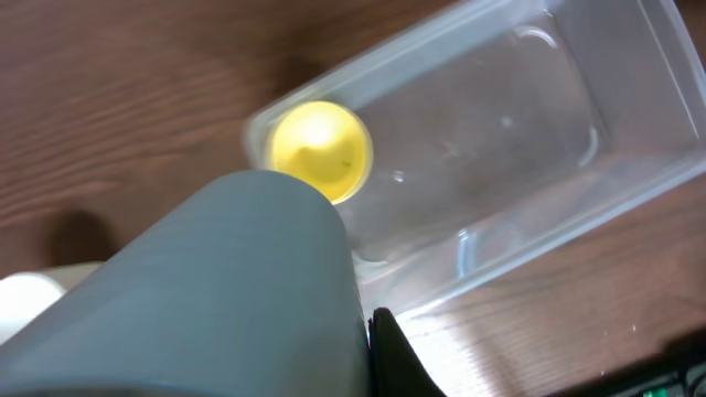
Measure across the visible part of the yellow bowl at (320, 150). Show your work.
Physical size ~ 7.7 cm
Edge pixels: (279, 122), (368, 172)
Size in the image = sqrt((368 - 279)**2 + (172 - 122)**2) = 102 px
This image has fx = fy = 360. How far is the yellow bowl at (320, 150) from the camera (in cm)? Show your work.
Depth = focal length * physical size / size in the image = 360 * 7.7 / 102 = 27.2 cm
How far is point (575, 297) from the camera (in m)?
0.37
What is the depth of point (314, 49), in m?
0.35
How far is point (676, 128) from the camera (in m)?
0.36
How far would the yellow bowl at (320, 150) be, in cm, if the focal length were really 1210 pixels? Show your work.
Depth = focal length * physical size / size in the image = 1210 * 7.7 / 102 = 91.3 cm
